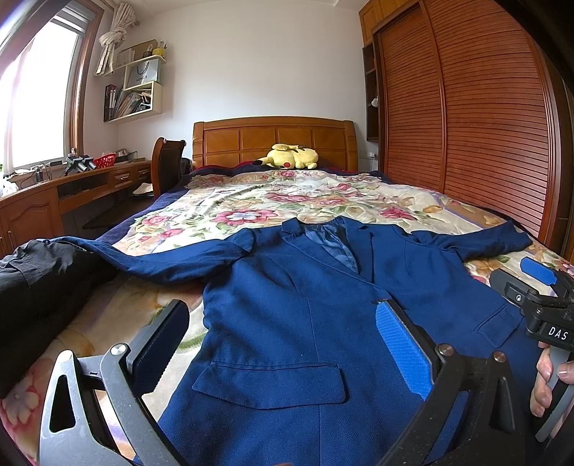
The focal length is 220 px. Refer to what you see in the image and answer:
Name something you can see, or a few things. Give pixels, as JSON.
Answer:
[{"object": "dark garment", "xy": [36, 286]}]

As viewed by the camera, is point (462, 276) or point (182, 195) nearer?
point (462, 276)

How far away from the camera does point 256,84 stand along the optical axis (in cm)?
166.1

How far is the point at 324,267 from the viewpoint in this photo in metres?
0.373

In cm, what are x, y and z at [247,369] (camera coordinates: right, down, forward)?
(-3.5, 12.5, 17.7)

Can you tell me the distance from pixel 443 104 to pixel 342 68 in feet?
4.070

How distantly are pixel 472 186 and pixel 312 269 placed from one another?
98.6cm

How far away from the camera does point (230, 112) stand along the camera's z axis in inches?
67.71

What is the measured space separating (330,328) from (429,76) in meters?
1.467

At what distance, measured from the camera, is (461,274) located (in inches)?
12.35

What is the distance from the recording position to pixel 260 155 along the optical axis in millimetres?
1764

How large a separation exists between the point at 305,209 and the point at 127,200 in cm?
130.7

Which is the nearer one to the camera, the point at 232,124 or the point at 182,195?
the point at 182,195

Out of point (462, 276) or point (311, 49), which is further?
point (311, 49)

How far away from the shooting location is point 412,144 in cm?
123.1

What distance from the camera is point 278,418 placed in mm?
126

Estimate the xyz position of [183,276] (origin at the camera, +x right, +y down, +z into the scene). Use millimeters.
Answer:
(-152, 64, 301)

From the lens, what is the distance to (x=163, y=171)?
44.22 inches
